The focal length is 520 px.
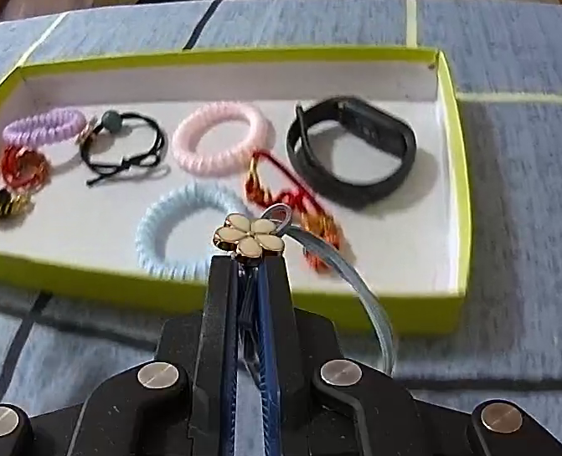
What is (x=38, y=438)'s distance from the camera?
7.1 centimetres

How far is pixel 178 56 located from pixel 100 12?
0.588 feet

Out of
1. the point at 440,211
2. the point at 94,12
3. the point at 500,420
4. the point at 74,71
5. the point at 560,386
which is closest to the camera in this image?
the point at 500,420

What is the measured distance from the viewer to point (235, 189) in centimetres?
25.1

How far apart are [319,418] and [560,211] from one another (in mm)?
187

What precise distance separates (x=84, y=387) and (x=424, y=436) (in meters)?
0.161

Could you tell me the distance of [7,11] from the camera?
0.669 meters

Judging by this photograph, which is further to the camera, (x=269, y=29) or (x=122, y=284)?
(x=269, y=29)

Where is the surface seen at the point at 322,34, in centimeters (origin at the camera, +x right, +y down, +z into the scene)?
(2.9, -12.9, 32.8)

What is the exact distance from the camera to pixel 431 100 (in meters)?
0.274

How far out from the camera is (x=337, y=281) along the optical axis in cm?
21.1

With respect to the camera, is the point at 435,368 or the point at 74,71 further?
the point at 74,71

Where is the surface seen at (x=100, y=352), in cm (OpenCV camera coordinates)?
(-7.3, 5.4, 20.2)

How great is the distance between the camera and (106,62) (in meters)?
0.296

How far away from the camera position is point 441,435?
0.250 ft

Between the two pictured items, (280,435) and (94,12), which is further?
(94,12)

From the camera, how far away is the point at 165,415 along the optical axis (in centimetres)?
7.7

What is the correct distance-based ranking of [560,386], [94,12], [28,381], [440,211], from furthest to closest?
[94,12]
[440,211]
[28,381]
[560,386]

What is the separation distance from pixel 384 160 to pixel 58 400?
0.611 feet

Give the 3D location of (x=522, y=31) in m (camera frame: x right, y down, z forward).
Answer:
(0.167, -0.127, 0.305)

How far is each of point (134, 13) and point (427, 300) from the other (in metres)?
0.349

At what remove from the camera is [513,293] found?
7.70 inches

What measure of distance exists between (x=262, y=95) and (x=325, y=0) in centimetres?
12.5
